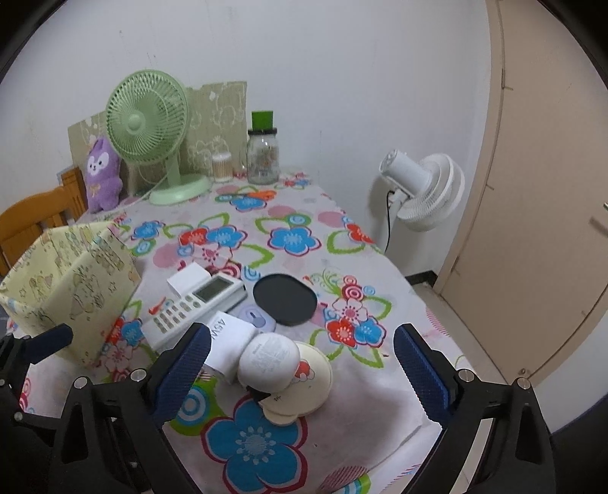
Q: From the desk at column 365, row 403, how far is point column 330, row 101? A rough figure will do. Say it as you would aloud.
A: seven hundred thirty-six millimetres
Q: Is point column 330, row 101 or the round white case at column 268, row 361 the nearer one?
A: the round white case at column 268, row 361
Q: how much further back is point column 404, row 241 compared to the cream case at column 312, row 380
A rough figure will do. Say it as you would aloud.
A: eight hundred seventy-eight millimetres
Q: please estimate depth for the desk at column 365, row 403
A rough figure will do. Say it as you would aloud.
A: one hundred sixty-seven millimetres
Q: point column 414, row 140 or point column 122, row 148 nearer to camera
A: point column 122, row 148
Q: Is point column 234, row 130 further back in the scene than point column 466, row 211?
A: no
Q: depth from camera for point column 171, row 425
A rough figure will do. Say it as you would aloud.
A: one hundred thirty-seven millimetres
